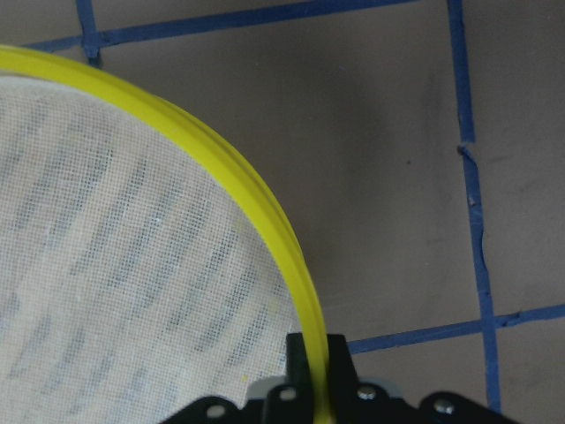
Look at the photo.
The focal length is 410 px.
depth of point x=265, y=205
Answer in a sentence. The depth of point x=265, y=205 is 11.4 cm.
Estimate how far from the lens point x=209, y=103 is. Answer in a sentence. The camera sees point x=209, y=103 at a depth of 26.5 cm.
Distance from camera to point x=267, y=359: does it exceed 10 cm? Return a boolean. True
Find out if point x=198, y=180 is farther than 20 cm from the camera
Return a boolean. False
